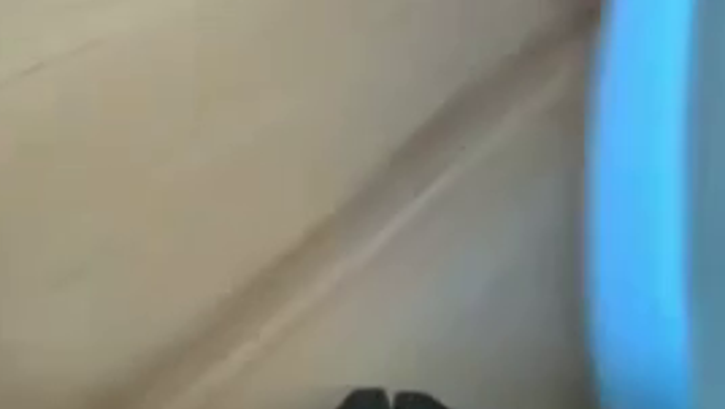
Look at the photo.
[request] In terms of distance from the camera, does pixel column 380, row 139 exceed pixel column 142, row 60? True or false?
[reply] True.
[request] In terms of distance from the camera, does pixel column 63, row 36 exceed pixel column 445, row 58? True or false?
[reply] False.
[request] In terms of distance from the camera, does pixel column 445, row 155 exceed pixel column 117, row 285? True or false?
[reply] True.
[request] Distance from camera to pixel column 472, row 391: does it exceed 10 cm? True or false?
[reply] True.
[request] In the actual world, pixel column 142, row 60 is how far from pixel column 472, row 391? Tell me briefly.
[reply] I get 7.3 cm.
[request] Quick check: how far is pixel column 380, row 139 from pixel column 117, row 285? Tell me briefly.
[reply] Estimated: 4.9 cm.
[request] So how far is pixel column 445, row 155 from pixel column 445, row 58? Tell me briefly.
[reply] I get 1.7 cm.
